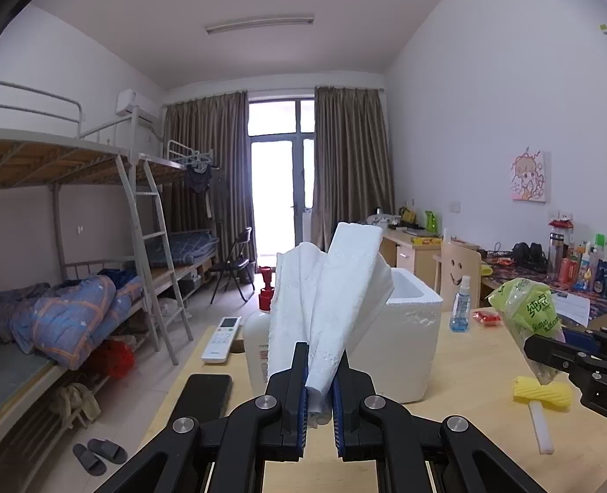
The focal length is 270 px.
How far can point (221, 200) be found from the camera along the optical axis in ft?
11.574

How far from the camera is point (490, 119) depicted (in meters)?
1.414

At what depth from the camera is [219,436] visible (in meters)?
0.062

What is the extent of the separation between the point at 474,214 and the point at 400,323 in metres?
1.930

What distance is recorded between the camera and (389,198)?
12.018 ft

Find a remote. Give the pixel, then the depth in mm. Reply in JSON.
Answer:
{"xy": [223, 345], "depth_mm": 485}

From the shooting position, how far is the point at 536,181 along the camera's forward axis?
107.3 cm

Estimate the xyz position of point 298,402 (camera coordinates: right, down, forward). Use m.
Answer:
(-0.002, 0.050, 0.077)

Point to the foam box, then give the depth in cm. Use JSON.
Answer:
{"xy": [409, 321], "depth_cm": 29.8}

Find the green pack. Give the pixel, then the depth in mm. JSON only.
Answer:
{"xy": [529, 313], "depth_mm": 137}

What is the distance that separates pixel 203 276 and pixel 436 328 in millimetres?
3255

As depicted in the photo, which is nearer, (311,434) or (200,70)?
(311,434)

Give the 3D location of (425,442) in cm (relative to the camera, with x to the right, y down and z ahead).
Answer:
(3.5, 5.6, 5.7)

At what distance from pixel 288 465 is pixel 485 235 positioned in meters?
1.962

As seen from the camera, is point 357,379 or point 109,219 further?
point 109,219

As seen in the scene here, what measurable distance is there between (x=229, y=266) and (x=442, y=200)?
7.498 feet

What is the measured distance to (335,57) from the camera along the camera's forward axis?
10.082 ft

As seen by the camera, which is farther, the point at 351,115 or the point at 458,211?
the point at 351,115

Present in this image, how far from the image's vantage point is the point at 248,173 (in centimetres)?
368.7

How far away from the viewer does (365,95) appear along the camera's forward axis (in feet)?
11.489
